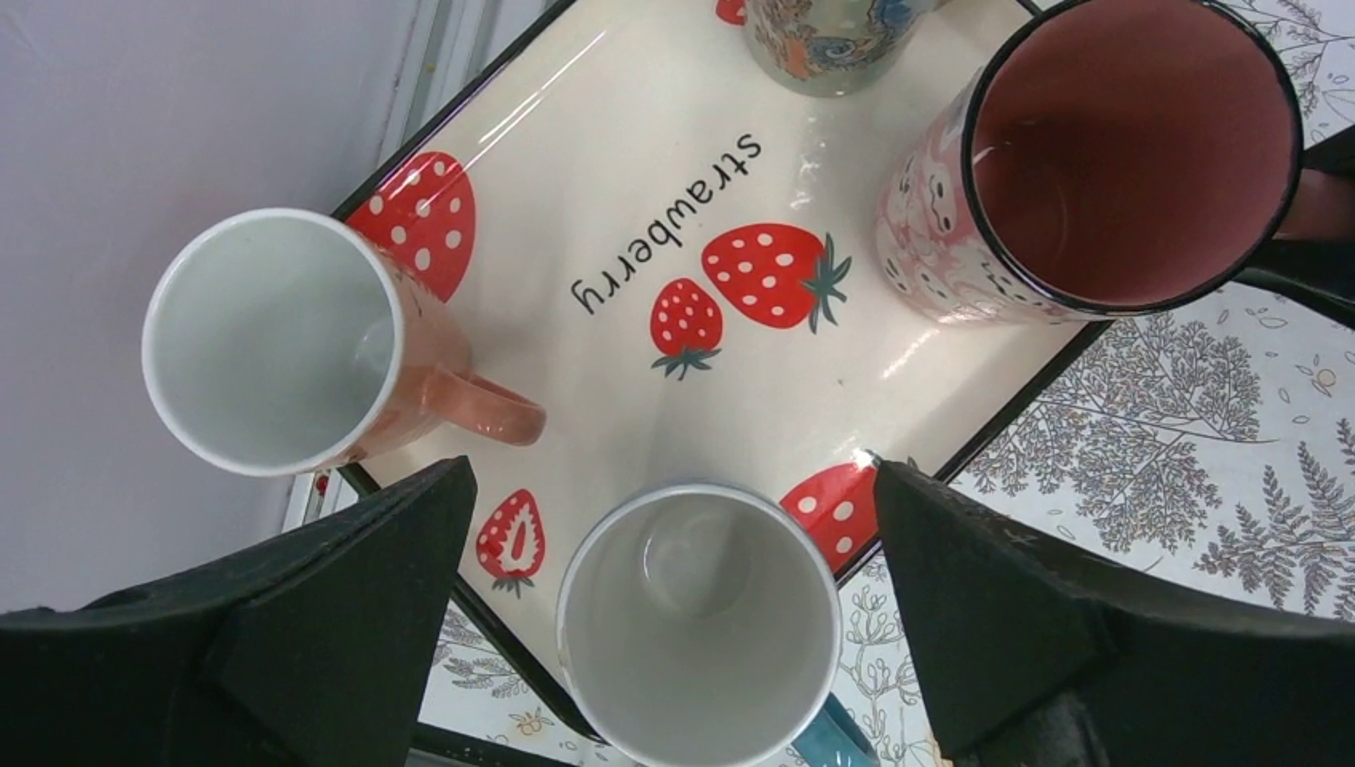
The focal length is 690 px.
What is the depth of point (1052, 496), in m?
0.29
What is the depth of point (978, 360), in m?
0.30
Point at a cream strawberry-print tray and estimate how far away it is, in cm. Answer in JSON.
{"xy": [628, 211], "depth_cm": 30.8}
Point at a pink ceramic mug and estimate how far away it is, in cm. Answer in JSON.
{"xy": [307, 350], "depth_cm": 27.7}
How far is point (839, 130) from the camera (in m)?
0.31
